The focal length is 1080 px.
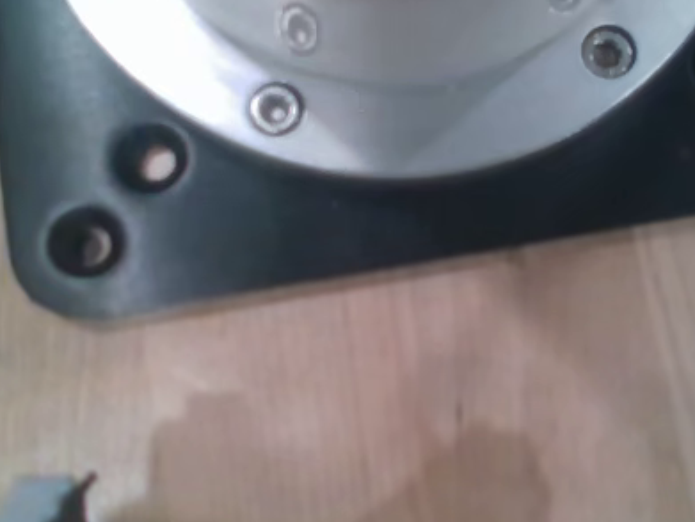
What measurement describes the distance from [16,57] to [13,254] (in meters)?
0.033

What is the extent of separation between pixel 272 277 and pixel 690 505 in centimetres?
7.7

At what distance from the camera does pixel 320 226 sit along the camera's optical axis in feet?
0.582

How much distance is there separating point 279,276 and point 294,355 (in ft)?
0.045

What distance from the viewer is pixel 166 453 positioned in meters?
0.180

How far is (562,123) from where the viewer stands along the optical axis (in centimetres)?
16.6

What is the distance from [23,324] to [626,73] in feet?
0.346

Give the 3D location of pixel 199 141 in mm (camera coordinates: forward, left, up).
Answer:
(179, 24, 20)

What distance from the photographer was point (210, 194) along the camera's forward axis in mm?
179

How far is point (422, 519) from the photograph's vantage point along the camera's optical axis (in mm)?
177

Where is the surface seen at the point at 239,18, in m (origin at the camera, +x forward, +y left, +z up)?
(0.164, 0.016, 0.037)

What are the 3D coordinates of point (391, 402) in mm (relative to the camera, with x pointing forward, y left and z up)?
(179, -7, -23)

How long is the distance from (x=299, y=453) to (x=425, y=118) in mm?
58

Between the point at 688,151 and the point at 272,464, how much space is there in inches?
3.34

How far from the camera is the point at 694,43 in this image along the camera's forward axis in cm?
17.6

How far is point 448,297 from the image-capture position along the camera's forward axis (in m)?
0.180

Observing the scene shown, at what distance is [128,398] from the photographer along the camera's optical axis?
182 mm

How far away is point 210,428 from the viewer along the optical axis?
0.591 feet
